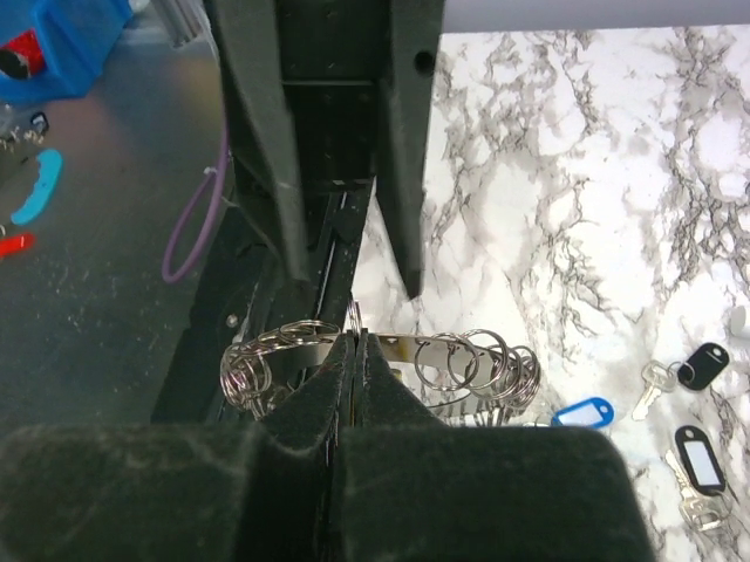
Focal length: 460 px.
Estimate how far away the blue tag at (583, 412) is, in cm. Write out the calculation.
Physical size ≈ 4.3 cm
Edge pixels: (556, 412), (613, 412)
Size in the image = 613 − 556 = 57 px
Distance from the camera = focal length × physical size ÷ size in the image = 460 × 4.3 ÷ 57 = 34.7 cm
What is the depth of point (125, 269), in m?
0.486
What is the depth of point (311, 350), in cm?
17.5
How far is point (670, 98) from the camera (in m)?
0.499
